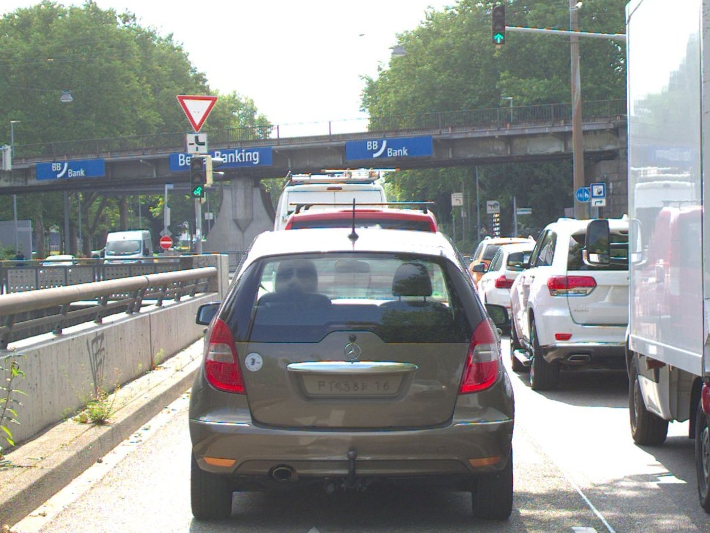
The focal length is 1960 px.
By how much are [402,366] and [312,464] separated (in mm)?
685

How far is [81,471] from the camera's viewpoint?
40.1 ft

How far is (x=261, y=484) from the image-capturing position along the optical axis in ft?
34.3

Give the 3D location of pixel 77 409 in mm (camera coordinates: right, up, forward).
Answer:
(-2141, -1095, 15139)

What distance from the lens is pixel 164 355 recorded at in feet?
68.2

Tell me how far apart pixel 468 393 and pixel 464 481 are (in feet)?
1.83

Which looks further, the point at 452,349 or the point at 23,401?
the point at 23,401

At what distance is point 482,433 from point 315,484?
103 centimetres

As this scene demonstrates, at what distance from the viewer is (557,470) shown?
1303cm

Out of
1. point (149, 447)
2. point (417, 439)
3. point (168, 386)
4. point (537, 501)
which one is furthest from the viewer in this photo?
point (168, 386)

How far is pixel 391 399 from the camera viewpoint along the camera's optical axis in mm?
10329

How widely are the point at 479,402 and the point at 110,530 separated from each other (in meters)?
2.06

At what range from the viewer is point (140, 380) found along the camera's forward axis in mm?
18799

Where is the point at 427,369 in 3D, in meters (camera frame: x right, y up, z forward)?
(0.38, -0.53, 10.16)

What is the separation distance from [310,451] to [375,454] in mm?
340

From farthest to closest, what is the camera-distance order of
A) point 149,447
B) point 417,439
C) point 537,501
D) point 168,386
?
1. point 168,386
2. point 149,447
3. point 537,501
4. point 417,439

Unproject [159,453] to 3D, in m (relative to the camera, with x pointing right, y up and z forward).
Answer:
(-1.40, -1.33, 14.04)

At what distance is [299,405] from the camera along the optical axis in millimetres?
10214

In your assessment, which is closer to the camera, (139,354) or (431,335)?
(431,335)

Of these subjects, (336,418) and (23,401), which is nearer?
(336,418)

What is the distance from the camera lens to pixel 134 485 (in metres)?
12.2

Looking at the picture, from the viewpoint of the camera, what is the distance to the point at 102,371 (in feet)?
54.0

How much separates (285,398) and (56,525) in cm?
145
